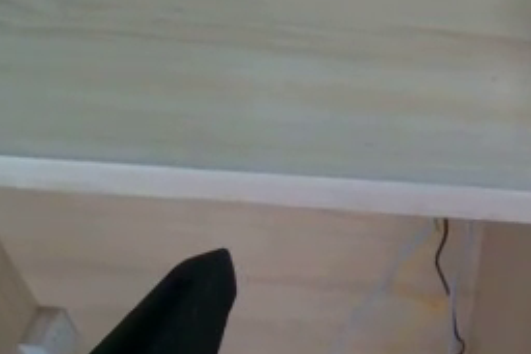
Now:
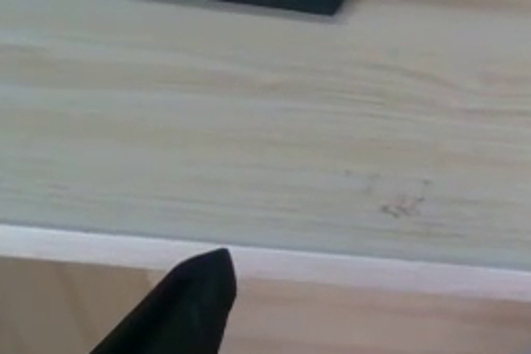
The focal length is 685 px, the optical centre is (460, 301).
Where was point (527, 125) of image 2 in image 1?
[72, 39]
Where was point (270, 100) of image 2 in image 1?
out of view
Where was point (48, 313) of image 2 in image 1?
out of view
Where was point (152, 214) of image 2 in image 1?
out of view
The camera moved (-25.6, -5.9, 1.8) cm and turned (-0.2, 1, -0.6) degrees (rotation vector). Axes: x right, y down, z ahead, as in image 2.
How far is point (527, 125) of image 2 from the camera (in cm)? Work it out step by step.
Match in image 1: (72, 39)
Lens distortion: too large to triangulate
Estimated depth ≈ 35.0 cm
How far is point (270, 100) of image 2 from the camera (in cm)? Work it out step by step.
Match in image 1: out of view, so can't triangulate
Estimated depth ≈ 34.7 cm
